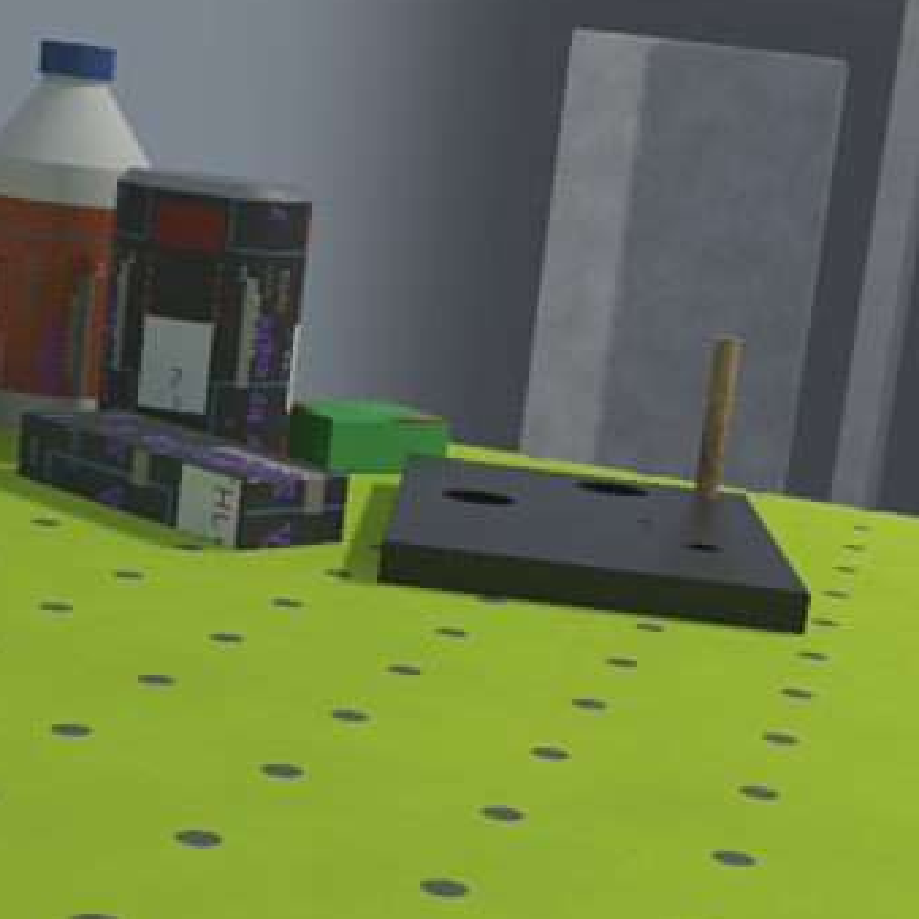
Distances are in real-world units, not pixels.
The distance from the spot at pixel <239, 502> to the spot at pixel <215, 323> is 12.7 cm.
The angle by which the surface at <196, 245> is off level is 90 deg.
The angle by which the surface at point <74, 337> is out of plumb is 0 deg.
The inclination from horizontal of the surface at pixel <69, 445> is 90 deg.
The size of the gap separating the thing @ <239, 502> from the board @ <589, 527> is 1.5 cm.
